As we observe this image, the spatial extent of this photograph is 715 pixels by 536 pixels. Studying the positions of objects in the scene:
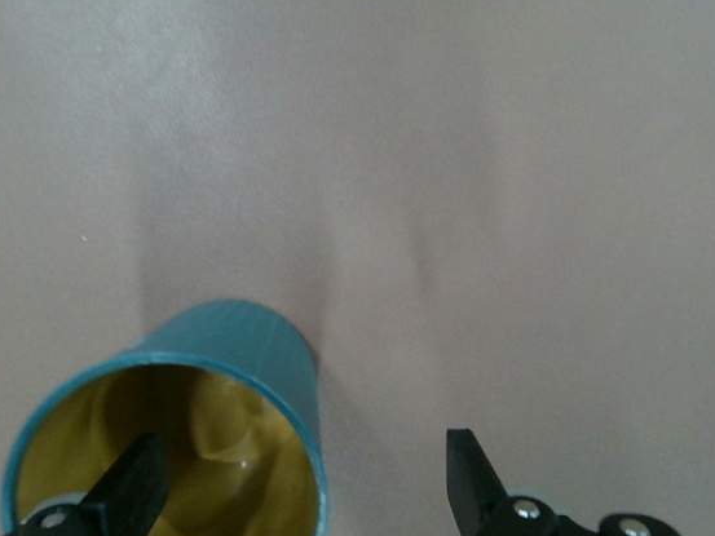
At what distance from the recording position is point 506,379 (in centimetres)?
22.8

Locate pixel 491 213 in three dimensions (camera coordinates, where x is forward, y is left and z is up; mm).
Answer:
(220, -58, 24)

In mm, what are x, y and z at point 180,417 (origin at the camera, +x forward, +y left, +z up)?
(207, 74, -63)

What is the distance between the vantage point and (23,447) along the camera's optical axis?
0.13 meters

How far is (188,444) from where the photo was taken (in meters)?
0.21

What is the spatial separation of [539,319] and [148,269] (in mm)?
173

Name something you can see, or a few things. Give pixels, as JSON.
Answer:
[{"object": "cup", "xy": [175, 460]}]

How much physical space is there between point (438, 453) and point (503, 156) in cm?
13.6

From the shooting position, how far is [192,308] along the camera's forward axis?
0.21 meters

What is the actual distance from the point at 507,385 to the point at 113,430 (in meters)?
0.16

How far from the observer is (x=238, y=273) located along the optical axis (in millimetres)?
214

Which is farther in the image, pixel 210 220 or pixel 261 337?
pixel 210 220

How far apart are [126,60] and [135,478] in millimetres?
164

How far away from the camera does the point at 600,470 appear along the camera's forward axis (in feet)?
0.78

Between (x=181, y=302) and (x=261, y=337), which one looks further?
(x=181, y=302)

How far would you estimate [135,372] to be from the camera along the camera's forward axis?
19.3 cm

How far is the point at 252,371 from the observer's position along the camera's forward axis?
0.456ft
